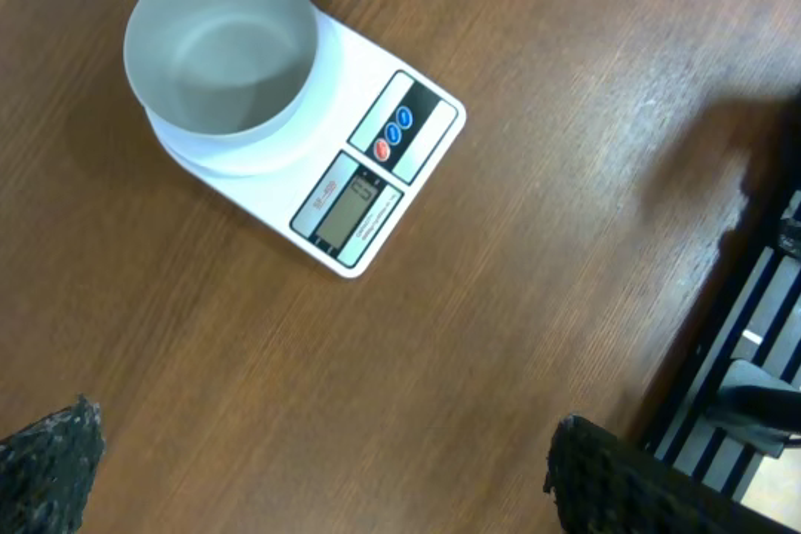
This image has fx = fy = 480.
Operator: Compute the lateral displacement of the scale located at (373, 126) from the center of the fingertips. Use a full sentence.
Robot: With respect to the gripper tips, the lateral displacement of the scale is 0.028 m to the right.
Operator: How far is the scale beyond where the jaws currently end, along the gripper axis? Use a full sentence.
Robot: Measured along the approach axis, the fingertips are short of the scale by 0.286 m.
